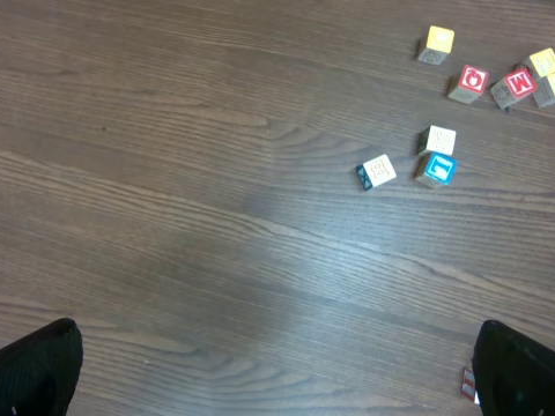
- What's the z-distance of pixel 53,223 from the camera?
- 44.3 cm
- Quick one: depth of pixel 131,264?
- 43.9 cm
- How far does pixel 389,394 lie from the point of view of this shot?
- 42.6 cm
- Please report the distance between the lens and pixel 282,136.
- 46.4 cm
